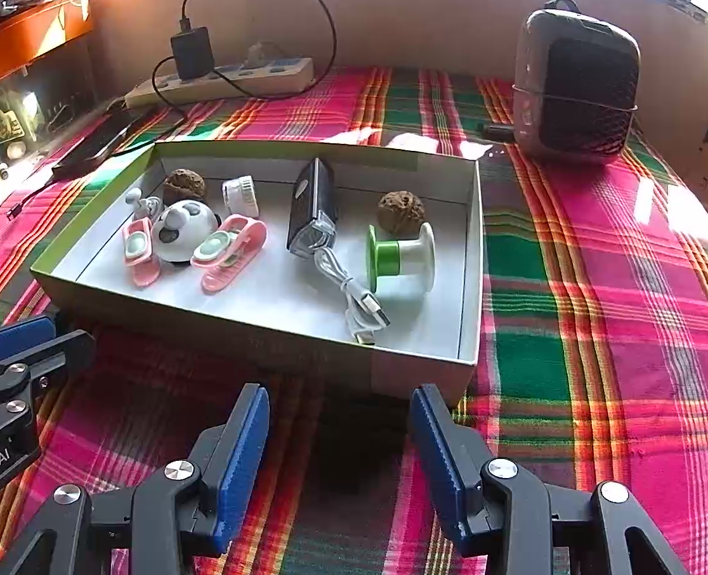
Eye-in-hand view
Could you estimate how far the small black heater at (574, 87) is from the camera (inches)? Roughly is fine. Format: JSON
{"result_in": 10}
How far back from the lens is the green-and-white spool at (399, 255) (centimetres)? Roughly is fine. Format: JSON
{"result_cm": 19}
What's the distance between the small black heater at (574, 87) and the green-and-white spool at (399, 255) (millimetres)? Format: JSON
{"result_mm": 215}
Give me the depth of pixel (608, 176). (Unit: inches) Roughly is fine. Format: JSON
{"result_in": 12}
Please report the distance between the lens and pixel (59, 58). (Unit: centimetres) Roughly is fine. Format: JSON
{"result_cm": 39}
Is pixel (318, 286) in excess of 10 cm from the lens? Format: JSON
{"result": true}
